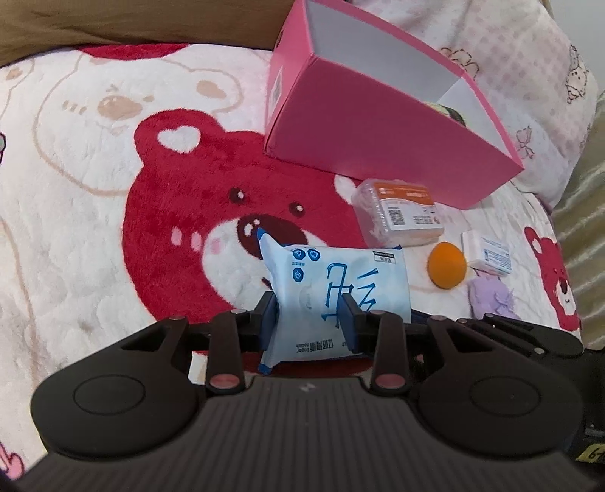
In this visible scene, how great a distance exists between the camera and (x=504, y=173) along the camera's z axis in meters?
0.265

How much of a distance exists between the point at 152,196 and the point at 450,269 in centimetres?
26.1

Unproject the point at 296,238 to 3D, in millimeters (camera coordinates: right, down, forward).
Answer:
(-7, 3, 216)

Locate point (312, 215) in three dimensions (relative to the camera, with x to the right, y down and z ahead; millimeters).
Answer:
(6, -16, 234)

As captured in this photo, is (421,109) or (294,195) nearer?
(421,109)

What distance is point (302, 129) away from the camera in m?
0.215

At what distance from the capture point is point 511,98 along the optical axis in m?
0.374

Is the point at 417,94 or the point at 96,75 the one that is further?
the point at 417,94

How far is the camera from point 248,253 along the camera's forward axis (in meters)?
0.194

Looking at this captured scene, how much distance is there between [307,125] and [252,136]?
0.063 m

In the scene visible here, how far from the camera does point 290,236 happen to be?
21.5 centimetres

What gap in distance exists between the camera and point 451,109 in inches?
12.10

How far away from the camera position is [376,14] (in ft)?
1.038

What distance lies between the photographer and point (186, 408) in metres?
0.049

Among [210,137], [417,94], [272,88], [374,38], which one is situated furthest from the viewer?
[417,94]

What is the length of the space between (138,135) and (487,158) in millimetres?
336

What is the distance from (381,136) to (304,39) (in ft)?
0.332
